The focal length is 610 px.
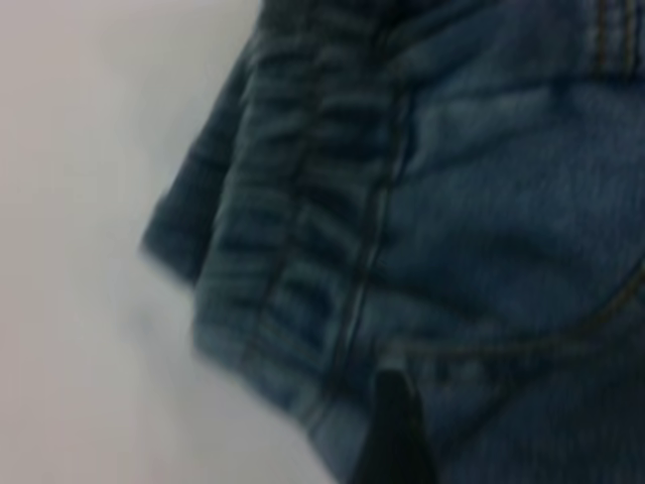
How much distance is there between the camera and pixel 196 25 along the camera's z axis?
24.4 cm

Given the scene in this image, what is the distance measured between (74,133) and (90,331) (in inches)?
3.66

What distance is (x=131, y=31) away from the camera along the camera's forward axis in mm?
255

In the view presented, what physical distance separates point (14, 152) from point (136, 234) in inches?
2.89

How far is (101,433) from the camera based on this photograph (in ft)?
1.002

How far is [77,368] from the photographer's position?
0.302m

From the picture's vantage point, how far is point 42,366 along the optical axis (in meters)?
0.311

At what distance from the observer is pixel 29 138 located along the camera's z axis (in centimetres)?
28.3

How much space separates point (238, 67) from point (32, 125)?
0.108 m

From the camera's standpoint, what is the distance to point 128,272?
279 mm

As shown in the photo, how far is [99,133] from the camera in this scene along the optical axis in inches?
10.61

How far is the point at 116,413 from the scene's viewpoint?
29.9cm

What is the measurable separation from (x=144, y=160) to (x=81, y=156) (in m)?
0.033

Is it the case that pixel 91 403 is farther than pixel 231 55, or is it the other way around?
pixel 91 403

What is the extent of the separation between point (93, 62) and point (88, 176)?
50 millimetres

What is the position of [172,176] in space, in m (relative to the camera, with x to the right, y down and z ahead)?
(-0.061, -0.030, 0.261)

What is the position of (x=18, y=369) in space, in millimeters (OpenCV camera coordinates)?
(-153, 63, 317)

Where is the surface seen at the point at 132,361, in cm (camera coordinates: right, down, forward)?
(-8.6, 5.3, 28.8)
